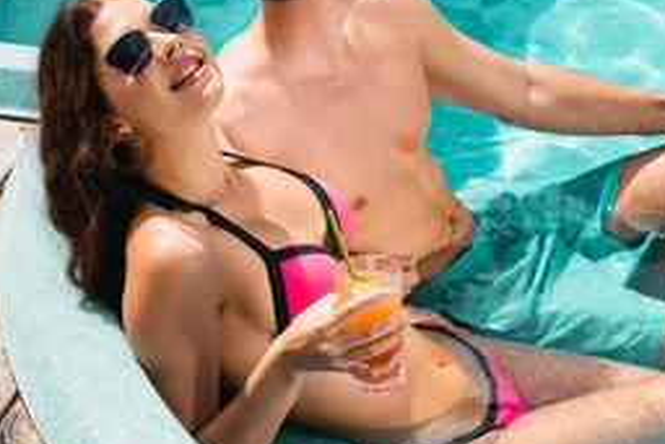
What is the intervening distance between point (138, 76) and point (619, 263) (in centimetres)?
155

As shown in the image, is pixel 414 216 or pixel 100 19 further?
pixel 414 216

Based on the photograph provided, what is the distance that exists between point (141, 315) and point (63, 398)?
218 mm

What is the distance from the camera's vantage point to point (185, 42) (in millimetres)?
2744

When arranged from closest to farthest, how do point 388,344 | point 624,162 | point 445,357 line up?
1. point 388,344
2. point 445,357
3. point 624,162

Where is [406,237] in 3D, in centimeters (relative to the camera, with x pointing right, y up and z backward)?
(15, -3, -339)

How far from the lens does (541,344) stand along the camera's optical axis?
3.36 metres

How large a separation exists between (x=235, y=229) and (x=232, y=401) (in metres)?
0.29

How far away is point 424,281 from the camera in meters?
3.44

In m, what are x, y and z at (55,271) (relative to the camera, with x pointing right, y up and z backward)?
(-0.50, -0.09, -3.05)

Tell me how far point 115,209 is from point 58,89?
22 cm

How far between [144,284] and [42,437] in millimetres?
391

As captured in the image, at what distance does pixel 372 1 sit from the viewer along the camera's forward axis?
3.38 m

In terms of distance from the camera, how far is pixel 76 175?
2.72 m

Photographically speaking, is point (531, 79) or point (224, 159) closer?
point (224, 159)

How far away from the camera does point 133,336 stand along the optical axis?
2.75 metres

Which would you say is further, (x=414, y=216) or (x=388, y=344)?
(x=414, y=216)

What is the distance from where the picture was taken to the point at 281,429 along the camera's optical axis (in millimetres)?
2848

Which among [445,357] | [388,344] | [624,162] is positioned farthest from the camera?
[624,162]

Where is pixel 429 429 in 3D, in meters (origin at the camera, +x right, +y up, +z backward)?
(0.17, -0.36, -2.86)

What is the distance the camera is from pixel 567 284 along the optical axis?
135 inches

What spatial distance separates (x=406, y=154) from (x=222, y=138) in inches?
16.5

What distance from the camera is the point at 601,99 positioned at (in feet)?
11.8
